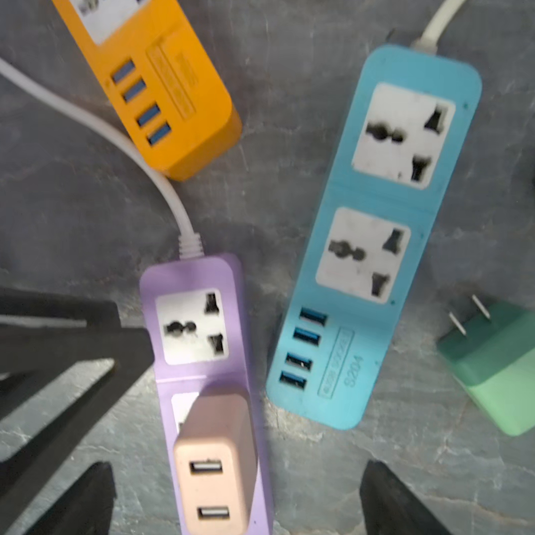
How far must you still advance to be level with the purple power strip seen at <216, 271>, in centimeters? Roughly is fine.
~9cm.
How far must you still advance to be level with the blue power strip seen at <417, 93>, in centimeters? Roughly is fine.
~10cm.
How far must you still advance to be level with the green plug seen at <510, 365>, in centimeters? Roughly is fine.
~6cm.
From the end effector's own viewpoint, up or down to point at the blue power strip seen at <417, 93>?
Up.
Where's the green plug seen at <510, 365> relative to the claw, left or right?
Right.
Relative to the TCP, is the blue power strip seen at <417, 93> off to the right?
Yes.
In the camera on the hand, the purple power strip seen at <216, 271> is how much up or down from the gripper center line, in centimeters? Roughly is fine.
Up 2cm.
